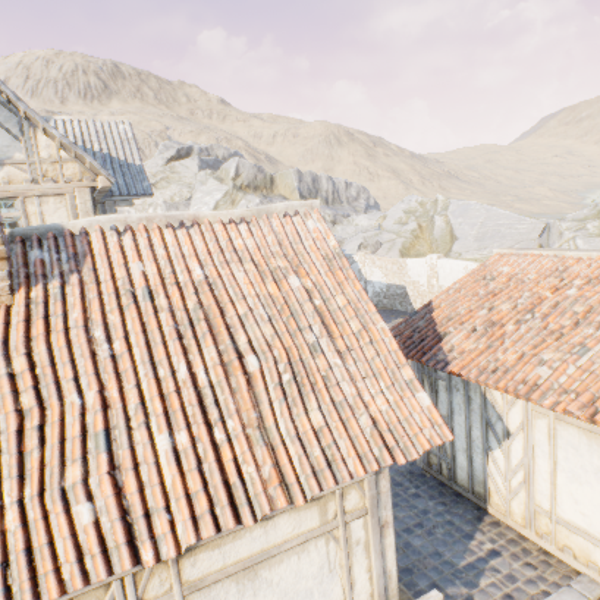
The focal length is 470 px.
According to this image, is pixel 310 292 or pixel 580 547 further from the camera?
pixel 580 547

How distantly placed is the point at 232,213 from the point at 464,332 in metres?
4.77

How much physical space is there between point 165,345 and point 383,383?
2756mm

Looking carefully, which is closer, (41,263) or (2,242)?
(2,242)

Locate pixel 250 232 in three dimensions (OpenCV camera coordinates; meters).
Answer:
(-0.75, -1.03, 7.13)

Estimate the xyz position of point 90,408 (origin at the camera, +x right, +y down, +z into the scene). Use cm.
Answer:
(-218, 113, 499)

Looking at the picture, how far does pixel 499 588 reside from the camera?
7.11 metres

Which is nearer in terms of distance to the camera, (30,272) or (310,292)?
(30,272)

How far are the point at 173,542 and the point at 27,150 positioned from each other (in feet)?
32.5

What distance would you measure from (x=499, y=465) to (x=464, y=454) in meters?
0.87

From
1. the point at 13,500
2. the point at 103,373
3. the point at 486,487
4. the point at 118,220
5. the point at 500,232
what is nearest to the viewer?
the point at 13,500

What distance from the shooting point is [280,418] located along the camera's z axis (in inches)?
213

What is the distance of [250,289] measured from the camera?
6431 millimetres

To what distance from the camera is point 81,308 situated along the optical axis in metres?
5.63

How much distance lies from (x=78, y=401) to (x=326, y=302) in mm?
3333

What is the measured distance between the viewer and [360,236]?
3235 centimetres

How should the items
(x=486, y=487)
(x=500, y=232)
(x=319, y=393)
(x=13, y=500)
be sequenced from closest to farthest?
1. (x=13, y=500)
2. (x=319, y=393)
3. (x=486, y=487)
4. (x=500, y=232)

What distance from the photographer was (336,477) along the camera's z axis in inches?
202

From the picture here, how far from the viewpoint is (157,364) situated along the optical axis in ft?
18.0

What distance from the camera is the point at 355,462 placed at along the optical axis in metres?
5.24

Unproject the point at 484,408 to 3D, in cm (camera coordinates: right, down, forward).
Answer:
(336, 196, 845)

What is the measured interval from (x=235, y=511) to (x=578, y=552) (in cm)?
586

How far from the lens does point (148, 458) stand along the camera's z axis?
4803mm
